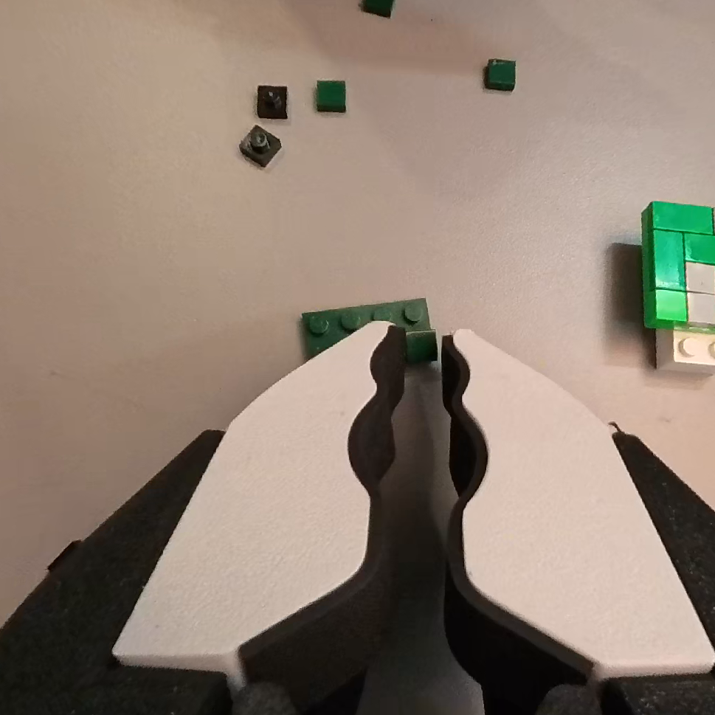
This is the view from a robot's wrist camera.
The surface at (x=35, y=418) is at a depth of 15.3cm.
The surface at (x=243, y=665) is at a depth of 6.3cm.
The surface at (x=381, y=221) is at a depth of 16.3cm.
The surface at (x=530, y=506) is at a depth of 7.8cm.
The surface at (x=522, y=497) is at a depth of 8.0cm.
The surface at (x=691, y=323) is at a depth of 13.8cm.
